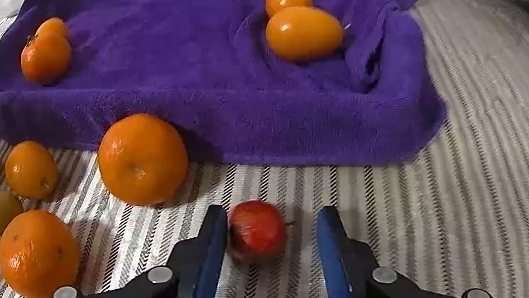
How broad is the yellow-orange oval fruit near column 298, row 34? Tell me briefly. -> About 4.3 cm.
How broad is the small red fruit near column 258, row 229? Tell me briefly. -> About 2.0 cm.
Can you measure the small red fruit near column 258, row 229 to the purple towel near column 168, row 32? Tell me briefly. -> They're about 17.3 cm apart.
